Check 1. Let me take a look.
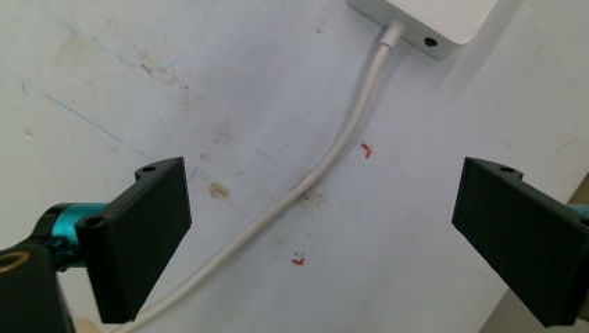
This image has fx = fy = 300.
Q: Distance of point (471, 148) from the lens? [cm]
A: around 21.9 centimeters
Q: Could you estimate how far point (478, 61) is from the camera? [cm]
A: around 21.7 centimeters
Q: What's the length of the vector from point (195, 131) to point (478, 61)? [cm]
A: around 21.3 centimeters
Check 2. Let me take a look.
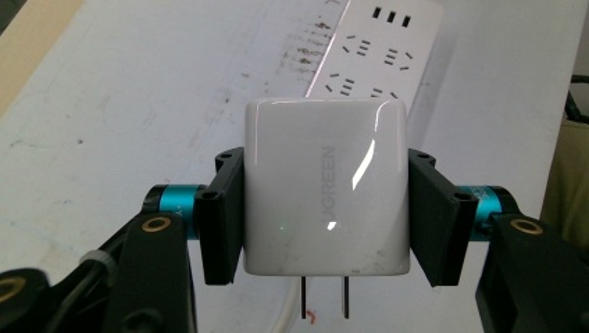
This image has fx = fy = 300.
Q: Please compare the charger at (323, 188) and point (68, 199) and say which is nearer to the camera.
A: the charger at (323, 188)
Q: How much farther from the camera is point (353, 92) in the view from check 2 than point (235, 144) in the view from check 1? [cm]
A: 3.5 centimeters
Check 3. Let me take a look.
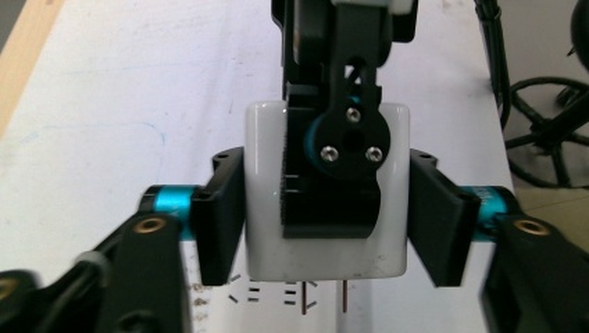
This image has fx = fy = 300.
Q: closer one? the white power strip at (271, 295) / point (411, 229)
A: point (411, 229)
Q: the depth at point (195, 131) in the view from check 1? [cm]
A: around 22.3 centimeters
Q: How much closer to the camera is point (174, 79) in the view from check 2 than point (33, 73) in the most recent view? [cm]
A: 5.6 centimeters
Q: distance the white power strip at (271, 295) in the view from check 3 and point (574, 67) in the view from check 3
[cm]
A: around 122.2 centimeters
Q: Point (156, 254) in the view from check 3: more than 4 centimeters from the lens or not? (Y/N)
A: Y
